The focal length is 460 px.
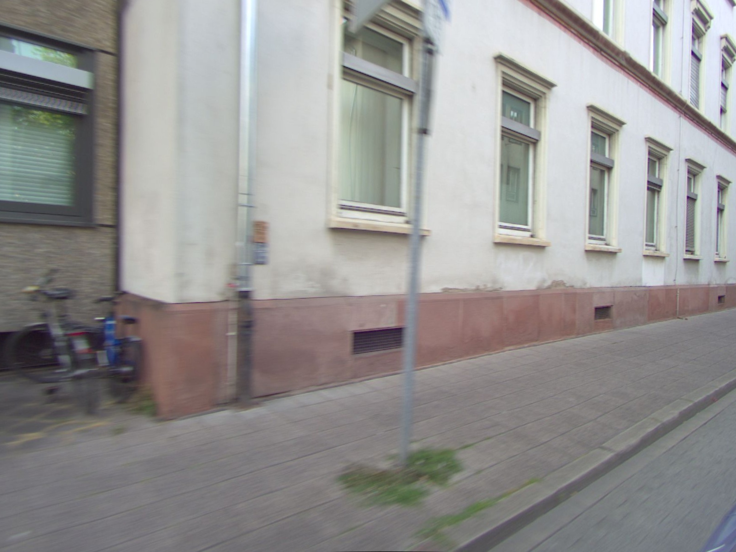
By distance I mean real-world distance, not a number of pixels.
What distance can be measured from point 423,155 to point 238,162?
6.63ft

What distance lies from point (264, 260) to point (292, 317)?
24.8 inches

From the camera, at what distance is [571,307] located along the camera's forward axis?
324 inches

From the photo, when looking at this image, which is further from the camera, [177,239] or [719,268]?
[719,268]

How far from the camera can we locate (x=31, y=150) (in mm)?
5175

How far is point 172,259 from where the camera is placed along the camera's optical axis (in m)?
4.07

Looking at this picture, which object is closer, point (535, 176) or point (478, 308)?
point (478, 308)

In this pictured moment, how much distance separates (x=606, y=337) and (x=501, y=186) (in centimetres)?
333

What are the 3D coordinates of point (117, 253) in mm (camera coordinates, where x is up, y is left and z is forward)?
(261, 3044, 5714)

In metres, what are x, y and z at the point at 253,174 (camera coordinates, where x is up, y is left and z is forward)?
(0.93, 1.08, 4.38)

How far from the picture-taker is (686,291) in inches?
479

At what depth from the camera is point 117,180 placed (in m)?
5.71

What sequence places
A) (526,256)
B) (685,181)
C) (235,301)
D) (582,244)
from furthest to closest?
1. (685,181)
2. (582,244)
3. (526,256)
4. (235,301)

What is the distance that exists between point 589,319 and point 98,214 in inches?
325

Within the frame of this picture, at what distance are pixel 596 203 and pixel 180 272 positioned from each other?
8652mm

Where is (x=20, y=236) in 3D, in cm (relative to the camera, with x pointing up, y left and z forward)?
(40, 363, 497)

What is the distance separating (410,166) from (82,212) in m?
3.88

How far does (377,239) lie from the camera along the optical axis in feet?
17.8

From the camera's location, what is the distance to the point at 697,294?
42.1 feet

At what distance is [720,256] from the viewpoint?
47.0 feet

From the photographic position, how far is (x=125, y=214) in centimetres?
550

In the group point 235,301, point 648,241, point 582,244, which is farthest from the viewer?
point 648,241

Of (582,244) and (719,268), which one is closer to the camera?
(582,244)
